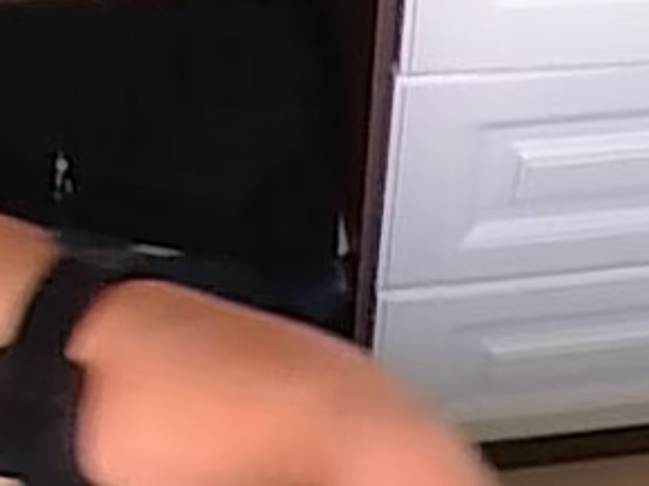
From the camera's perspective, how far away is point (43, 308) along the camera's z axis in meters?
0.337

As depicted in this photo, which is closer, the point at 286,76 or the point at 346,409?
the point at 346,409

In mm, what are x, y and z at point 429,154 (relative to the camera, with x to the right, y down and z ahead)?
(76, -64, 1008)

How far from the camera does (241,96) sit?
0.994 metres

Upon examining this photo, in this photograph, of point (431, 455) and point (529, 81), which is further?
point (529, 81)

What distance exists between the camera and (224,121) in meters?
1.016

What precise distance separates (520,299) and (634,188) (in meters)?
0.134

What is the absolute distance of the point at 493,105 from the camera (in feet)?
3.192

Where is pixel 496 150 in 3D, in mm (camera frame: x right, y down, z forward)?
(125, -67, 1007)

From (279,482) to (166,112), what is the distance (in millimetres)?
743

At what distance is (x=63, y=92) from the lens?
99.7 centimetres

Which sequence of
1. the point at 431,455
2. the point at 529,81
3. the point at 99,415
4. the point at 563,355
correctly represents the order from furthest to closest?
1. the point at 563,355
2. the point at 529,81
3. the point at 99,415
4. the point at 431,455

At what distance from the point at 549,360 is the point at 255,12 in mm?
437

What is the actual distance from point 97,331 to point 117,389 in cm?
1.5

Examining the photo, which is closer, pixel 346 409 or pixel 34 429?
pixel 346 409

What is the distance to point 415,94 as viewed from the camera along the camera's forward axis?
964 millimetres

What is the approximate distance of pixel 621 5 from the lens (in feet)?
3.018

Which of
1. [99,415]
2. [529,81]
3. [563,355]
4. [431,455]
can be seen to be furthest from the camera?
[563,355]

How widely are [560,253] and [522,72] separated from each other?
19.6 centimetres

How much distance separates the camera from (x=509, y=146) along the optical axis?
3.292 feet

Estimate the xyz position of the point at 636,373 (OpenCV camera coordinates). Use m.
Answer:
(0.273, 0.114, 1.222)

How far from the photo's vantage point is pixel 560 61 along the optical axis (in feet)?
3.112

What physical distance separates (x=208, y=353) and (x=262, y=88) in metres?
0.690
